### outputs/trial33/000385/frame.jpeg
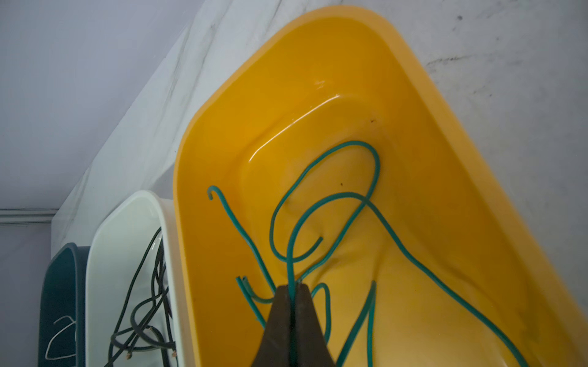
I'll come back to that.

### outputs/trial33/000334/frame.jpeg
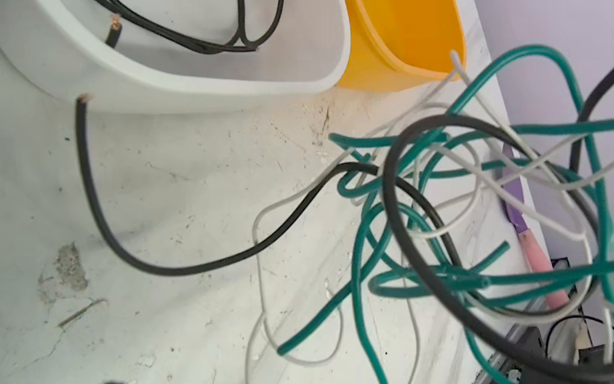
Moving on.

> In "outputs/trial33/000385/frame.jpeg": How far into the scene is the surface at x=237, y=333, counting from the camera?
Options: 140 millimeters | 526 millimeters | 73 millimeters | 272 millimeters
140 millimeters
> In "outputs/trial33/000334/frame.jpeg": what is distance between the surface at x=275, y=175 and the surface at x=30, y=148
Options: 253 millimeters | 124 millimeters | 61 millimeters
124 millimeters
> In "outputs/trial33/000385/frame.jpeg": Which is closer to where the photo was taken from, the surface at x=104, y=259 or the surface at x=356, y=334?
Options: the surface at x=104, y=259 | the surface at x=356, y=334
the surface at x=356, y=334
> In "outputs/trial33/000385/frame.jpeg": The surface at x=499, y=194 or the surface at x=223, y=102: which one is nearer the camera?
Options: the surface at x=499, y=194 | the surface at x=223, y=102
the surface at x=499, y=194
